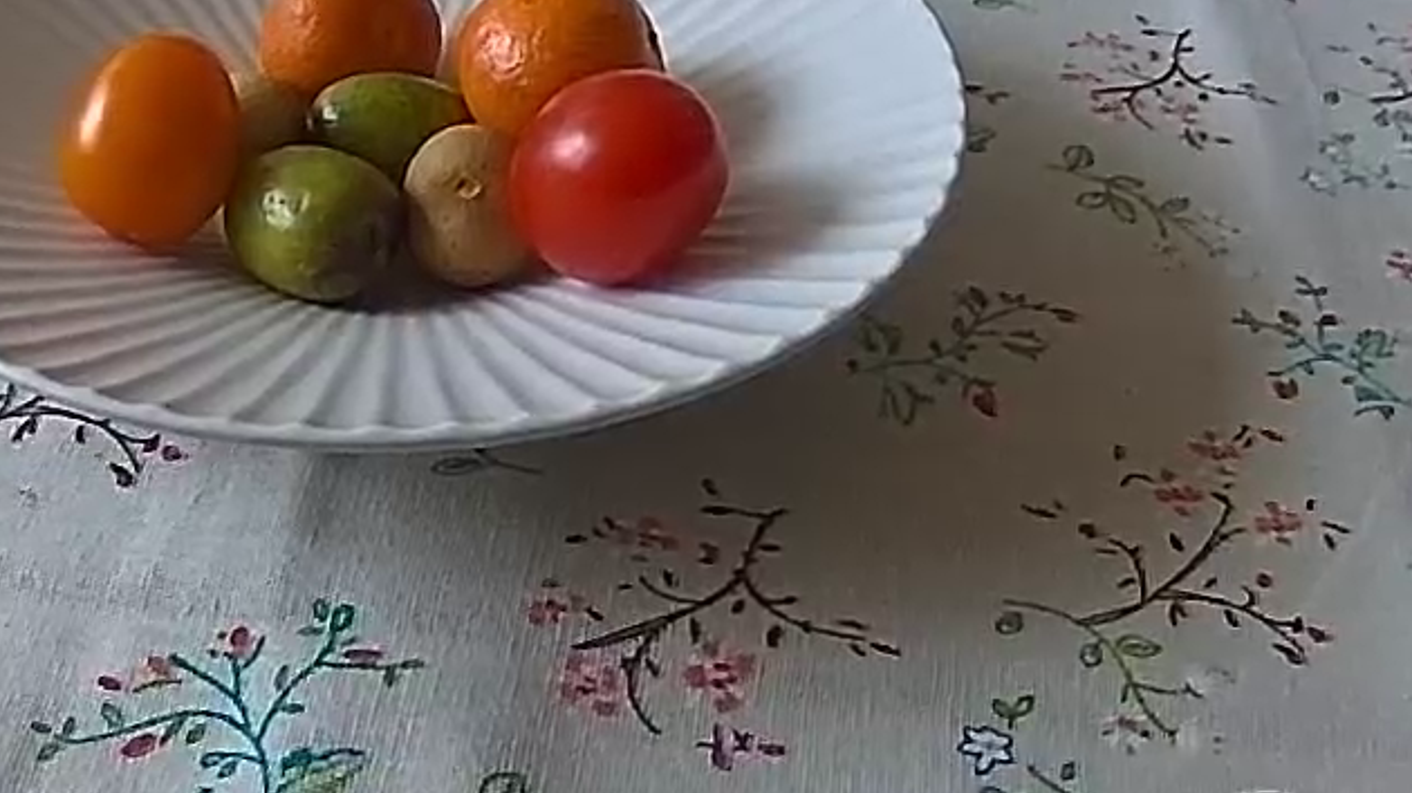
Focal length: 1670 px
<question>Of left or right, which half of the picture lacks the orange persimmon-like fruit at column 146, row 137?
(A) left
(B) right</question>
<answer>(B) right</answer>
<question>To bring the kiwi at column 467, row 204 horizontally closer to the orange persimmon-like fruit at column 146, row 137, is moving it leftward in the image the wrong way?
(A) yes
(B) no</question>
<answer>(B) no</answer>
<question>If something struck the kiwi at column 467, row 204 on its right as seen in the photo, would the kiwi at column 467, row 204 move toward the edge or the middle of the frame?
(A) the edge
(B) the middle</question>
<answer>(A) the edge</answer>
